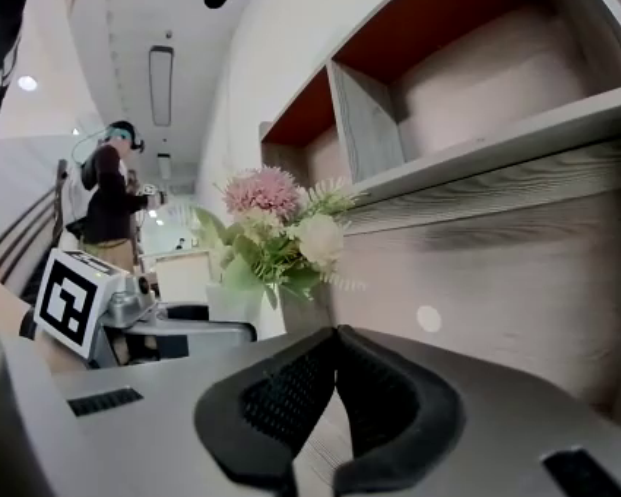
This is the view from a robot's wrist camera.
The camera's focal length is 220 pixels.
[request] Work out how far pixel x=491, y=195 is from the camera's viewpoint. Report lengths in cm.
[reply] Its depth is about 22.5 centimetres.
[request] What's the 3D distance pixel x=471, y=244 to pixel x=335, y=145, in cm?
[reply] Roughly 37.8 centimetres.
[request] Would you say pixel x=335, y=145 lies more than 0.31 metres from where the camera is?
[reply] yes
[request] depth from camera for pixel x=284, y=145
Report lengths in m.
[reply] Depth: 0.573 metres.
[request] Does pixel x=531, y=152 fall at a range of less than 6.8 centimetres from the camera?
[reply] no
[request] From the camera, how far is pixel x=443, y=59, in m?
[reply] Estimated at 0.231 metres.
